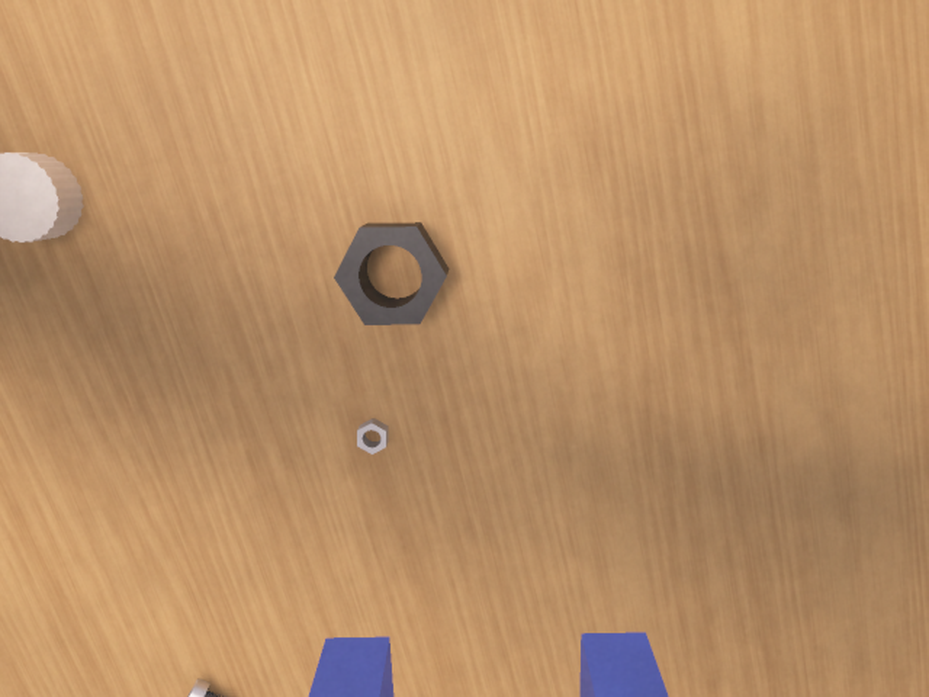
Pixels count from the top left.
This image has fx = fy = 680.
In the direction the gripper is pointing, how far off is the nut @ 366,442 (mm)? That'd be 187mm.
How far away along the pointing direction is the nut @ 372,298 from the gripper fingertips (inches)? About 7in, forward only.
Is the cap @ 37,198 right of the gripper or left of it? Looks like left.
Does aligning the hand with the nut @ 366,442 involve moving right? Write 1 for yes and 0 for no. 0
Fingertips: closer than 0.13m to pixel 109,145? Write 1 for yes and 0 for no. 0
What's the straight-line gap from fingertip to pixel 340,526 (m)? Approximately 0.22m.
